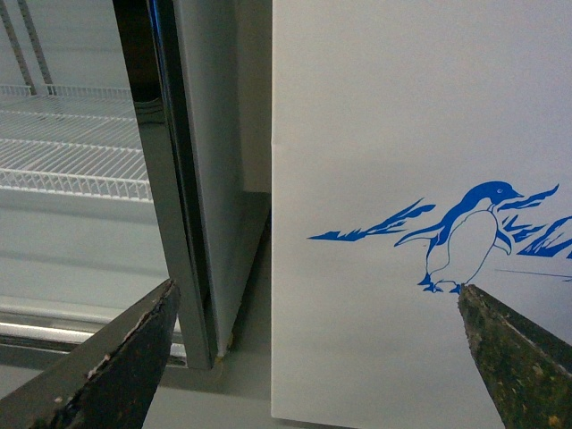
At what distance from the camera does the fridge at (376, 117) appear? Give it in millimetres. 262
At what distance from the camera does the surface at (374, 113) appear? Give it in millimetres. 260
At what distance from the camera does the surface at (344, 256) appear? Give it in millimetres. 340
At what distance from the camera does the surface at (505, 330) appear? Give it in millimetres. 80
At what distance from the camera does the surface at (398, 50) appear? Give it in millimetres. 236
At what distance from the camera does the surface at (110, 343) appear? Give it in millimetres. 72
